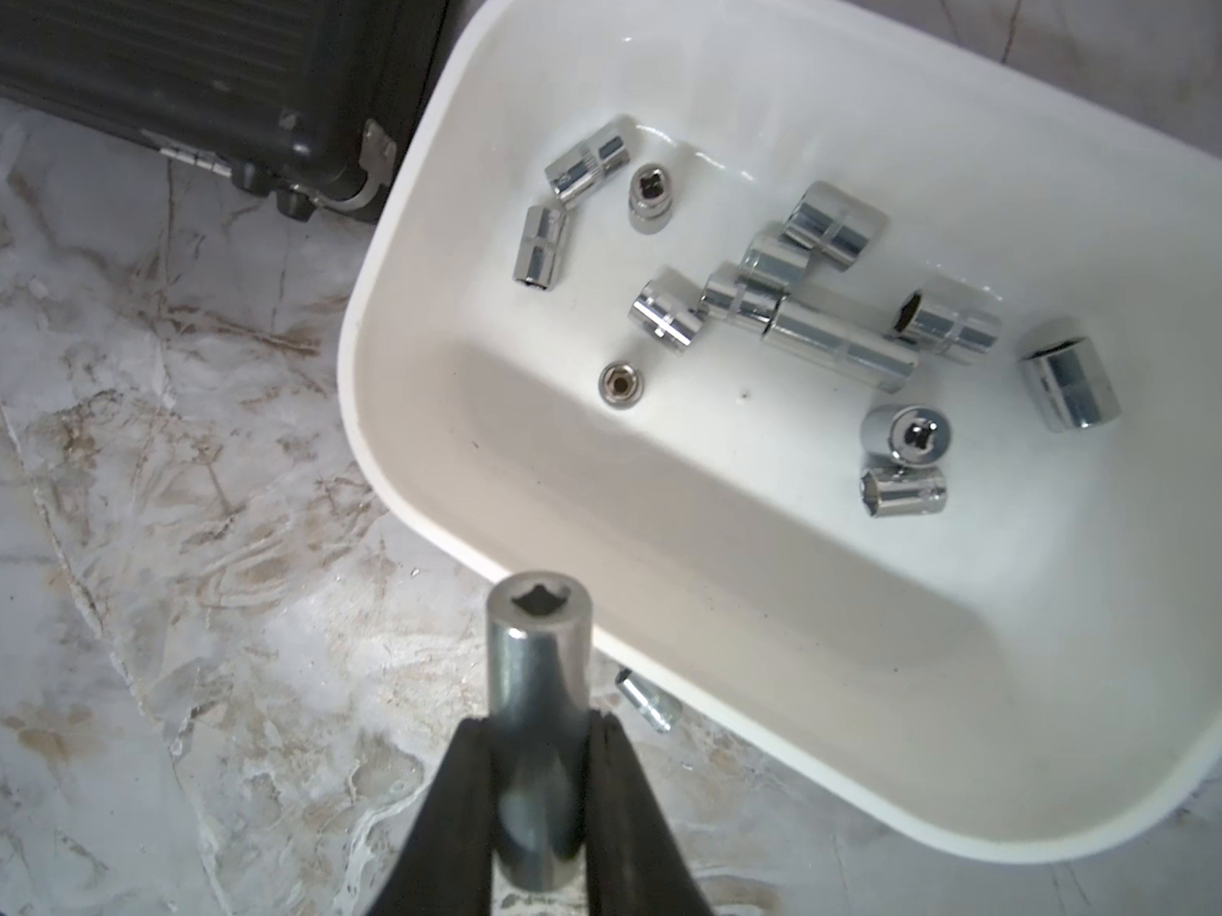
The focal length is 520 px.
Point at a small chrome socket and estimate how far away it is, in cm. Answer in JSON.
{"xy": [602, 152], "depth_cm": 18.9}
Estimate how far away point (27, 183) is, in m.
0.25
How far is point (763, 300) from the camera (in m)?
0.18
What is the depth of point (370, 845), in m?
0.24
